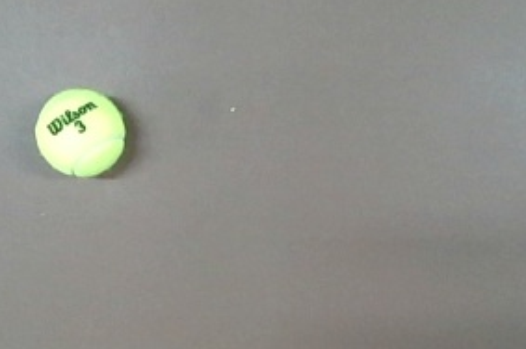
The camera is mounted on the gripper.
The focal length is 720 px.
The yellow-green ball at pixel (x=78, y=125) less wide than 3.5 centimeters? Format: JSON Answer: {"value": false}
Depth estimate for the yellow-green ball at pixel (x=78, y=125), please. Measure in centimeters. Roughly is fine. Format: JSON Answer: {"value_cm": 55}
